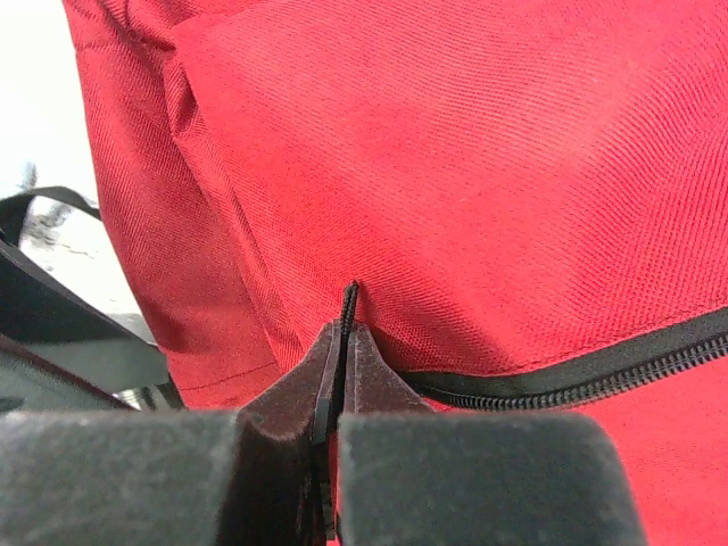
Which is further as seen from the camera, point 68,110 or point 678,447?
point 68,110

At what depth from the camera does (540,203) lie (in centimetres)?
10.8

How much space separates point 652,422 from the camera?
0.429 ft

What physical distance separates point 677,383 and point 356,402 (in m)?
0.098

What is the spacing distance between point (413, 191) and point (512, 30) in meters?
0.049

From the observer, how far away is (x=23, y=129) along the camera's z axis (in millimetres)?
247

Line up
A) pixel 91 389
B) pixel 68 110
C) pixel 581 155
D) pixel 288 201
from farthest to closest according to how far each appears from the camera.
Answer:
pixel 68 110, pixel 288 201, pixel 91 389, pixel 581 155

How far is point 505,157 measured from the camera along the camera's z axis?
111mm

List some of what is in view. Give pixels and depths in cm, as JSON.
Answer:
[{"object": "zip", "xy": [569, 382], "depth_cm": 11.2}]

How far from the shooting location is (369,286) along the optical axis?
0.138 m

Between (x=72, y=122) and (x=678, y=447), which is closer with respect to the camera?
(x=678, y=447)

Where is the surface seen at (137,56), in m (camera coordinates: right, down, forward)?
(-0.093, -0.088, 0.177)

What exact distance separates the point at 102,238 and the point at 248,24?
0.529 feet

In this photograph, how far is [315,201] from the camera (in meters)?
0.142

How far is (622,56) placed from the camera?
0.105 metres

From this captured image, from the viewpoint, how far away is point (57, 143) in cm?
24.4

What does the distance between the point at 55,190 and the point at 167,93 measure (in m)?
0.118

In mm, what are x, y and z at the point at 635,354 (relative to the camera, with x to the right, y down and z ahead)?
(65, 19, 107)
